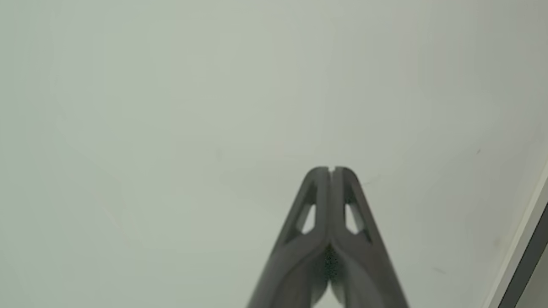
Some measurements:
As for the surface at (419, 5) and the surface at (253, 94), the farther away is the surface at (253, 94).
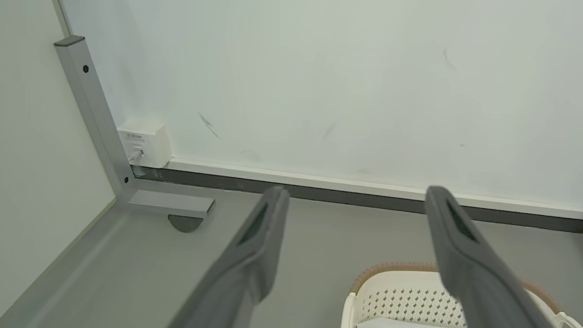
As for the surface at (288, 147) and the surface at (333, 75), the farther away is the surface at (288, 147).
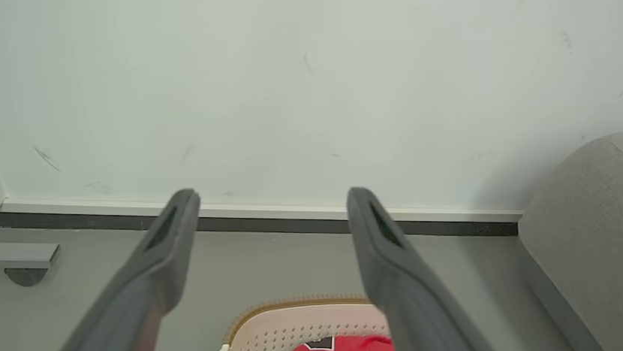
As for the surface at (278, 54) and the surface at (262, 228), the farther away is the surface at (262, 228).
